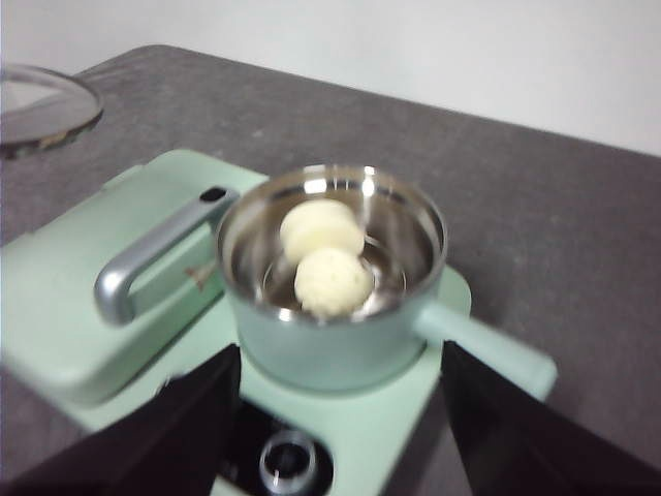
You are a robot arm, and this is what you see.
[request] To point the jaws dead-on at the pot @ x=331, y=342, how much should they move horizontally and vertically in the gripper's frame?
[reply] 0.5 cm left; 7.9 cm down
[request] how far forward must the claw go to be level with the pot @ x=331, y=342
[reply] about 13.0 cm
